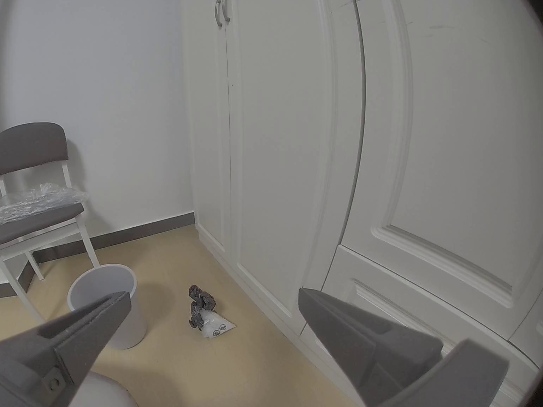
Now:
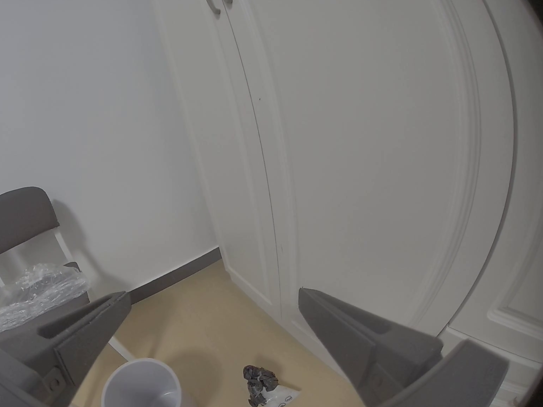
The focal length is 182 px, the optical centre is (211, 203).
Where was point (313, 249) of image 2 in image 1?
[252, 190]
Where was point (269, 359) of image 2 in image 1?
[215, 299]
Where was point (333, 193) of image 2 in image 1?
[263, 146]
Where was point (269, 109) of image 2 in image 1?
[237, 93]
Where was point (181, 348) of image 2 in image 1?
[145, 281]
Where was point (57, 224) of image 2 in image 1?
[66, 158]
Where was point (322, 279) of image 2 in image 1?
[257, 215]
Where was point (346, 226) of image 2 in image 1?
[269, 167]
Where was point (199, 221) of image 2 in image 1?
[183, 185]
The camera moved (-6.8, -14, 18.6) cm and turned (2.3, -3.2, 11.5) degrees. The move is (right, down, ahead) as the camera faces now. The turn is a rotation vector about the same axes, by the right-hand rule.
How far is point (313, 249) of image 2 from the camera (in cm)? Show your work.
Match in image 1: (252, 190)
Lens distortion: too large to triangulate
Depth ≈ 34.0 cm
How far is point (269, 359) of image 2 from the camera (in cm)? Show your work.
Match in image 1: (215, 299)
Lens distortion: too large to triangulate
Depth ≈ 51.3 cm
